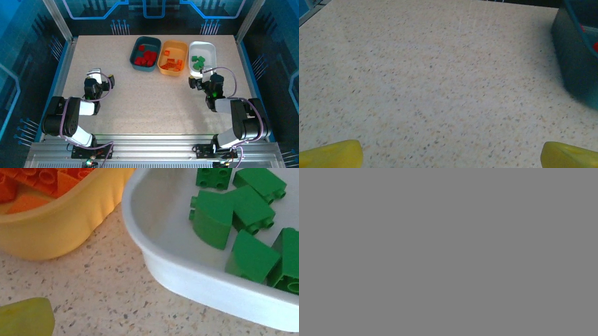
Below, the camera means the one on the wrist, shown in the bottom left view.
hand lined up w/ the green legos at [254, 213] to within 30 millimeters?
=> Nope.
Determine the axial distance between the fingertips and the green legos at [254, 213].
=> 124 millimeters.
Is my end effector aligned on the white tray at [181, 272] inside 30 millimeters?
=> Yep.
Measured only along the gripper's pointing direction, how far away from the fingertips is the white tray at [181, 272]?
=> 37 millimeters.
